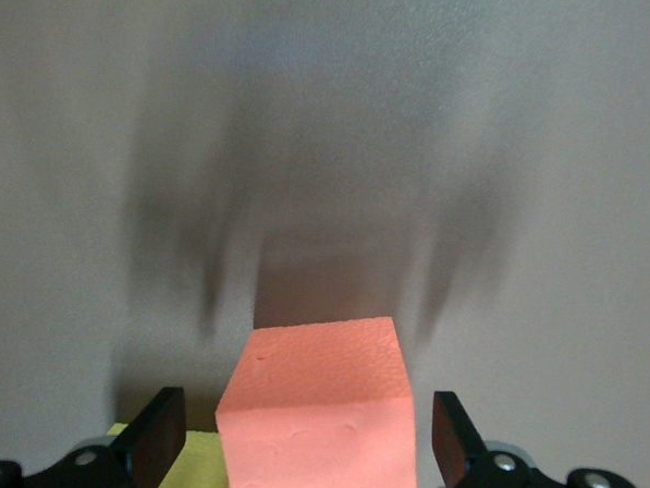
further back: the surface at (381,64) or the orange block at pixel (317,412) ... the surface at (381,64)
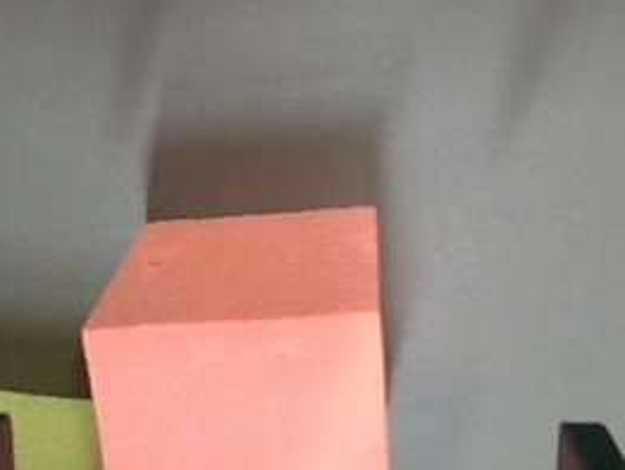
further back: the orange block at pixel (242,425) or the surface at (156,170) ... the surface at (156,170)
